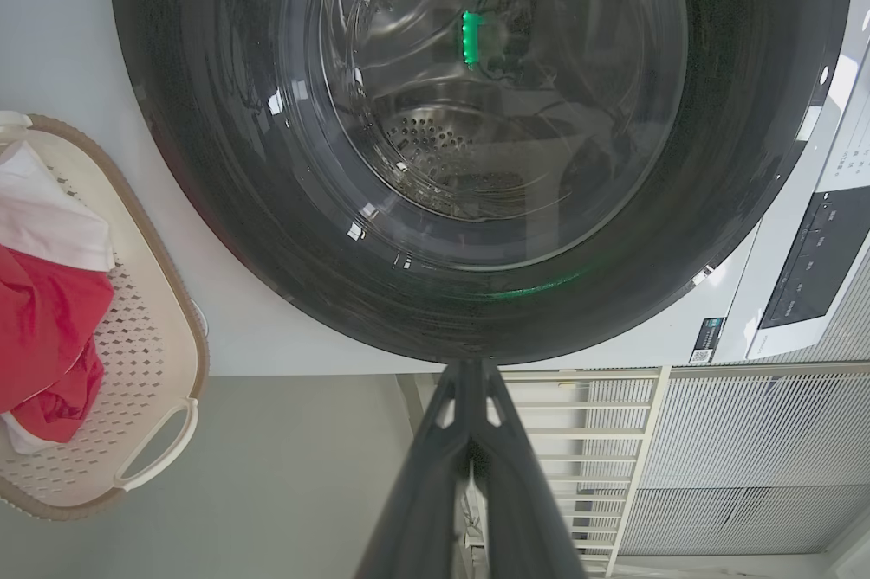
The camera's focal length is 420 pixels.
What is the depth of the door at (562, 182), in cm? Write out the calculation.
Real size: about 46.6 cm
Endpoints: (178, 182), (783, 182)
Size in pixels = 783 - 178 = 605 px
Distance from the camera = focal length * real size / size in pixels = 420 * 46.6 / 605 = 32.4 cm
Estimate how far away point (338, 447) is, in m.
1.116
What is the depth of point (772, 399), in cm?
170.4
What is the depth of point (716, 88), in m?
0.289
